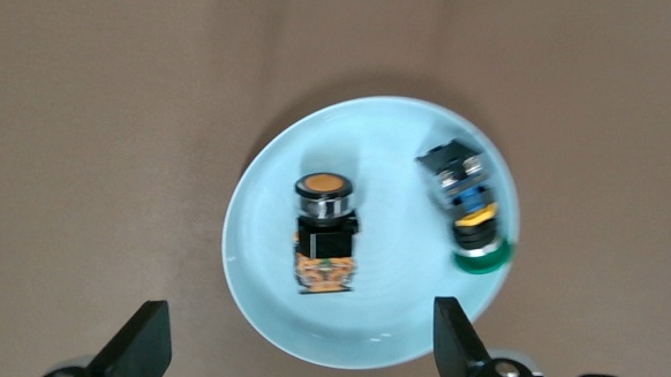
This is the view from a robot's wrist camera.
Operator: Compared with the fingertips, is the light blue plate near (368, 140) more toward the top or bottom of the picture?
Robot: top
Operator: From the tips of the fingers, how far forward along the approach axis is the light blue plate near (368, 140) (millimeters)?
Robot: 117
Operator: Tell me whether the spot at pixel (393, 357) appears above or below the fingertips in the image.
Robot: below
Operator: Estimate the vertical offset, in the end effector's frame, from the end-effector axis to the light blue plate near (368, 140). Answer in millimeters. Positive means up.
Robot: 51
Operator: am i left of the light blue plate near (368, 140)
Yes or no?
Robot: yes
